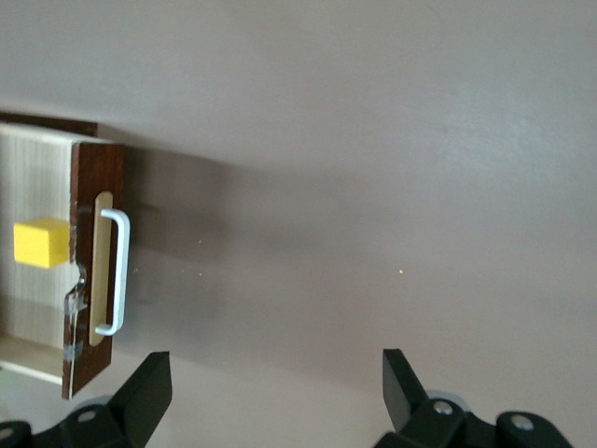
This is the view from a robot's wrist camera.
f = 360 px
Input: Does the camera see the surface at (302, 114) at a greater distance than the surface at (281, 343)? Yes or no?
Output: No.
Input: I need to know if the surface at (438, 259) is closer than 92 cm to the camera. Yes or no?
Output: Yes.
Input: What distance separates the surface at (2, 293) from the surface at (438, 259)?
Output: Straight line: 63.2 cm.
Input: Would the surface at (56, 189) be more than 110 cm from the camera in this shot? Yes or no?
Output: No.
Input: Is the surface at (85, 252) less than 77 cm from the camera? Yes or no?
Output: Yes.
Input: camera to the surface at (409, 429) distance pls
Output: That's 9.5 cm.
